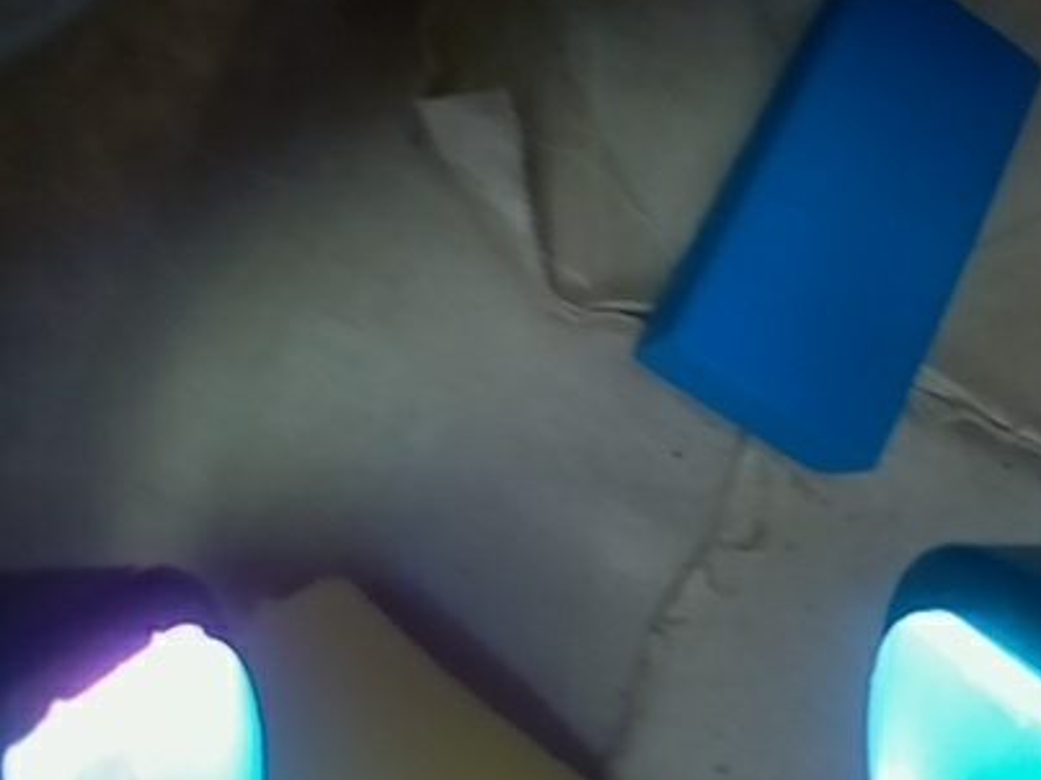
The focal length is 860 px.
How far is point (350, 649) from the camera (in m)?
0.111
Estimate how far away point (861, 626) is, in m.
0.117
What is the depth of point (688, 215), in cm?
11.9
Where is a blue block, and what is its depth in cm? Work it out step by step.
Location: (799, 313)
Edges: (743, 155), (960, 274)
Span in the image = √((960 - 743)² + (274 - 155)²) = 247 px
Real span ≈ 3.0 cm
Depth = focal length × real span / span in the image = 860 × 3.0 / 247 = 10.4 cm
